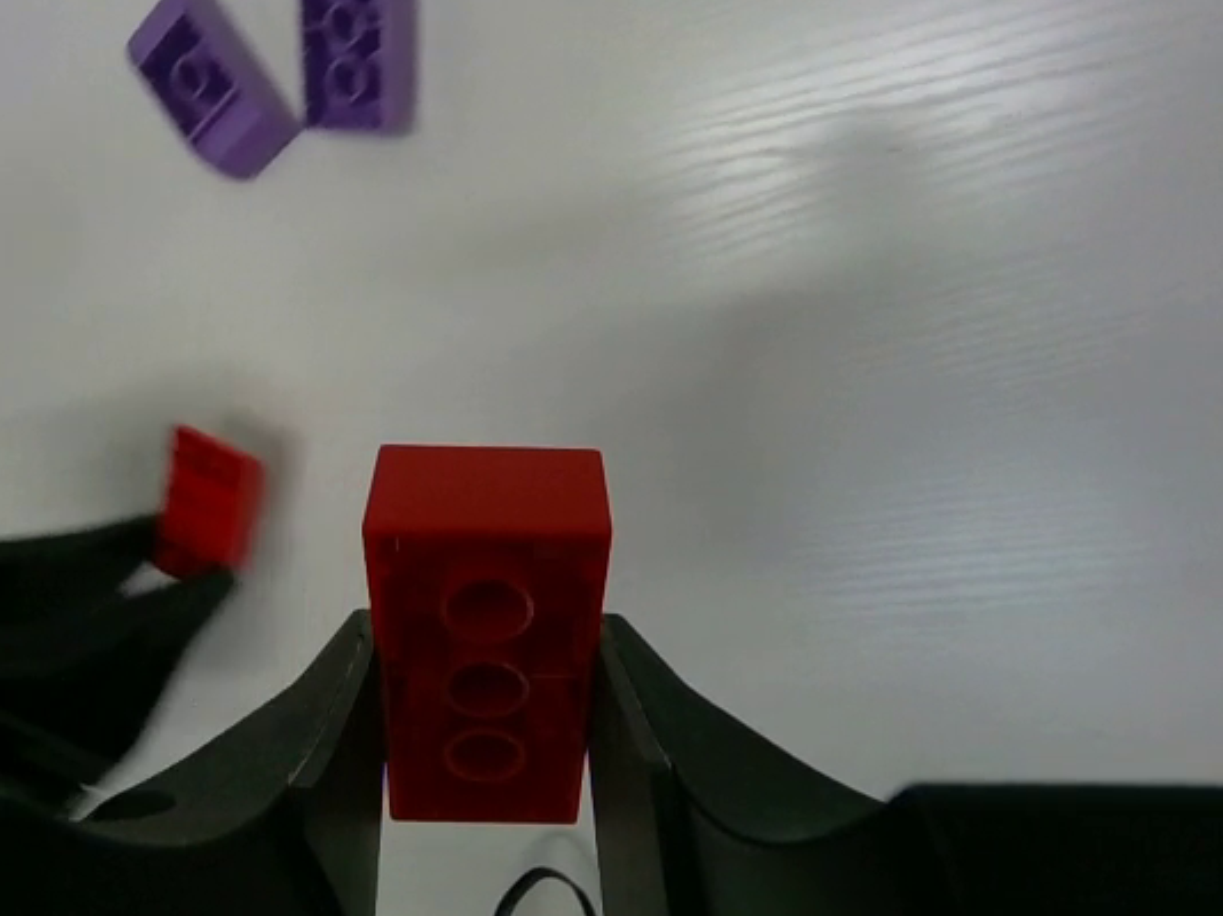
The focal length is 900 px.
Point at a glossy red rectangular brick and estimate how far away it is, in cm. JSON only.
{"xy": [486, 543], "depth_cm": 11.6}
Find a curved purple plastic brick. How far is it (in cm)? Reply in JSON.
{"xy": [193, 58], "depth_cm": 30.0}
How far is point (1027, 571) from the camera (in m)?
0.282
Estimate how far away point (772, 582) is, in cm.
31.3
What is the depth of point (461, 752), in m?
0.140
